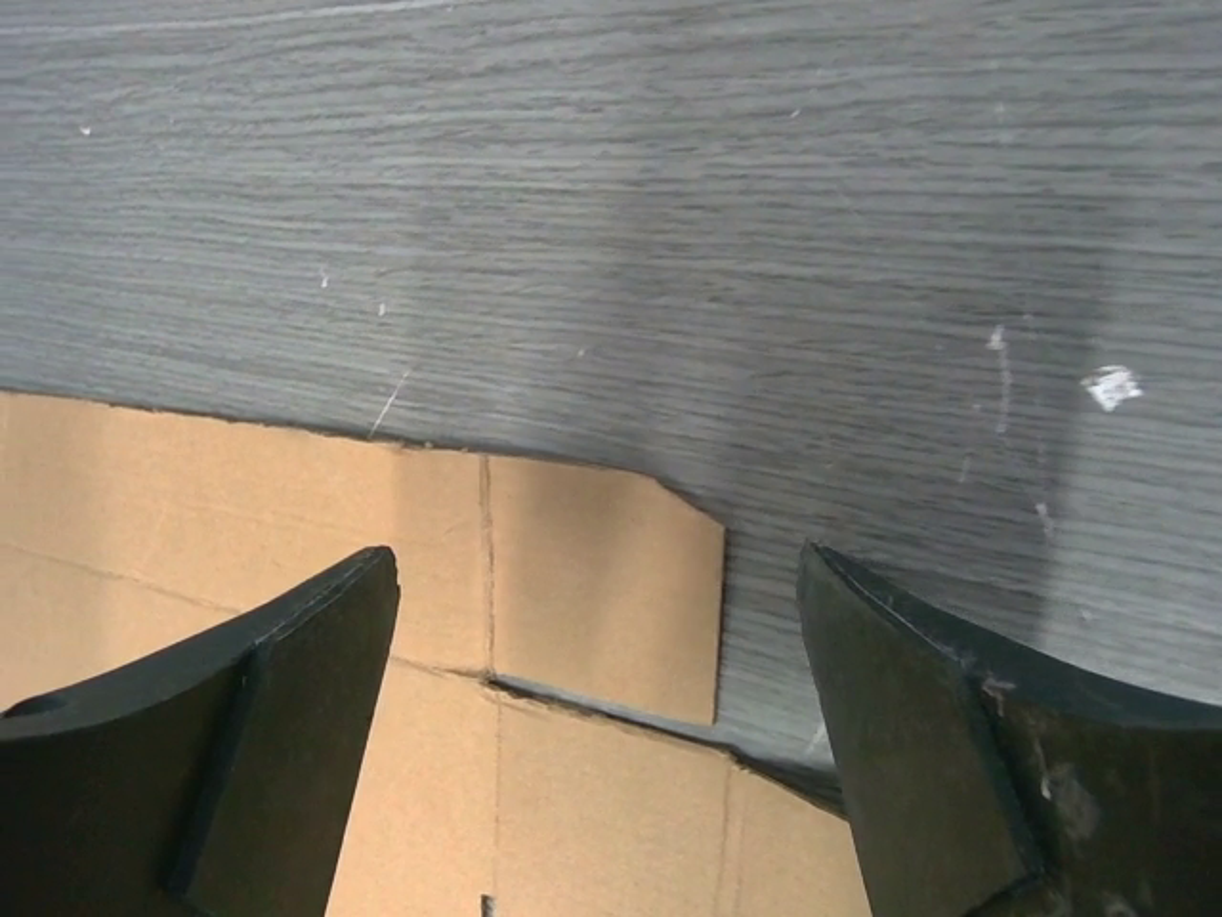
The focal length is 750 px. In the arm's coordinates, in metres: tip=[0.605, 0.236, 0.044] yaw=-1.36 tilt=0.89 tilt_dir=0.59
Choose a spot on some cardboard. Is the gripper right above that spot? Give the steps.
Cardboard: at (569, 577)
Going straight down, the gripper lands at: (628, 541)
Gap right in the image ≈ -0.015 m
Gap up in the image ≈ -0.009 m
Image right, in the arm's axes = (cos(yaw), sin(yaw)) = (cos(-1.36), sin(-1.36)) = (0.209, -0.978)
Image up, in the arm's axes = (-sin(yaw), cos(yaw)) = (0.978, 0.209)
Move = gap right × image right + gap up × image up = -0.015 × (0.209, -0.978) + (-0.009) × (0.978, 0.209) = (-0.012, 0.013) m
Goal = tip + move = (0.605, 0.236) + (-0.012, 0.013) = (0.593, 0.249) m
Length of the move = √((-0.012)² + 0.013²) = 0.018 m
Lined up (within 0.02 m)? 0.018 < 0.02, so yes
